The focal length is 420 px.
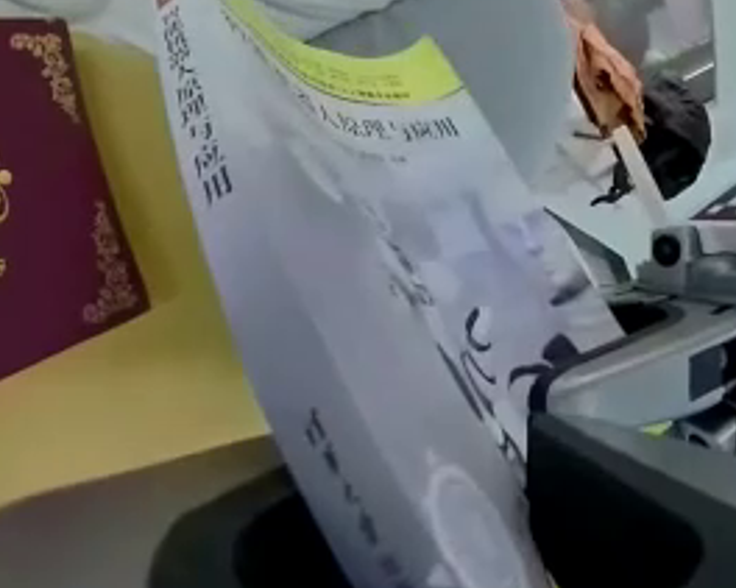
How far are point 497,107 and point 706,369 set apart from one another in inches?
11.39

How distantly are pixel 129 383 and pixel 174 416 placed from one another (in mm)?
33

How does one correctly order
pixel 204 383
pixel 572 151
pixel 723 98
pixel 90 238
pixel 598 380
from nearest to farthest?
pixel 598 380, pixel 90 238, pixel 204 383, pixel 572 151, pixel 723 98

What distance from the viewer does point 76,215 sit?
0.583ft

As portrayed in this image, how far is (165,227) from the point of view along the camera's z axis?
261 millimetres

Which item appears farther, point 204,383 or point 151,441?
point 204,383

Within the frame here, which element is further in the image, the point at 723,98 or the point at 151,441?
the point at 723,98

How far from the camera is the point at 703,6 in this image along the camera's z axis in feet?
2.403

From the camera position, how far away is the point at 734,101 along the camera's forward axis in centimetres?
102.8

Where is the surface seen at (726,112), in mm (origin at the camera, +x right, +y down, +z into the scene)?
(1253, -616, 1054)

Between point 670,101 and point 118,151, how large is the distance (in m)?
1.330

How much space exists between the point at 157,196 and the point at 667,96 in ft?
4.354

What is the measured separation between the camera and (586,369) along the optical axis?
0.138m

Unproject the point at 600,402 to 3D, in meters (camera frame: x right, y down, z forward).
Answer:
(0.079, 0.041, 0.133)

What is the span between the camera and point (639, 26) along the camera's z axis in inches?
33.43

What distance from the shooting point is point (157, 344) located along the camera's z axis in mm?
249

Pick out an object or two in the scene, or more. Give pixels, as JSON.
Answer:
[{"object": "book", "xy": [372, 313]}]

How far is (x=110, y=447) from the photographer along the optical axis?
22.2 centimetres
